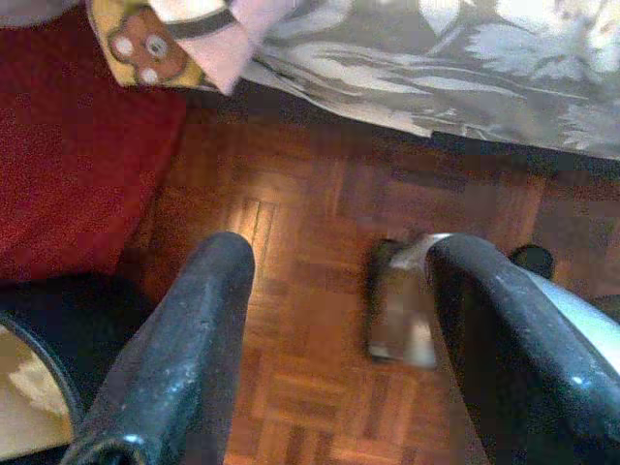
1. Which has the lower depth value, the spot at 552,110 or the spot at 261,279?
the spot at 552,110
2. How far is the spot at 341,185 from where the picture was taken, in centimetres?
64.6 centimetres
3. So how much further back is the spot at 395,447 than the spot at 505,303, then, in centimetres?
61.3 centimetres
4. Between the spot at 427,226 and the spot at 261,279, what's the distance, in centimetres?
29.3 centimetres
5. Checking: how far is the spot at 144,336 from my camera right now, in centimetres?
6.2 centimetres
6. what is distance of the spot at 427,226 to the camera
Measure in centimetres.
64.1 centimetres
7. I'd like to know the distance between the spot at 505,303 and the spot at 144,336. Measure in centimetres.
6.0 centimetres
